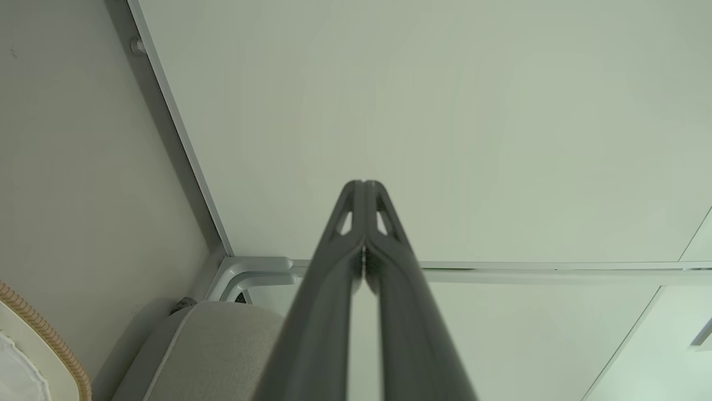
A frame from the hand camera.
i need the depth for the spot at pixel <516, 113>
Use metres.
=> 0.582 m
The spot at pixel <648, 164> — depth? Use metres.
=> 0.614 m
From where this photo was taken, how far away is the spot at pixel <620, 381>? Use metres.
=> 1.102 m
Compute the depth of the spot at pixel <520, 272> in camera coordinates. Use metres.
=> 0.843 m
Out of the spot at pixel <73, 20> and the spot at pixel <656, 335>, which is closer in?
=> The spot at pixel <73, 20>
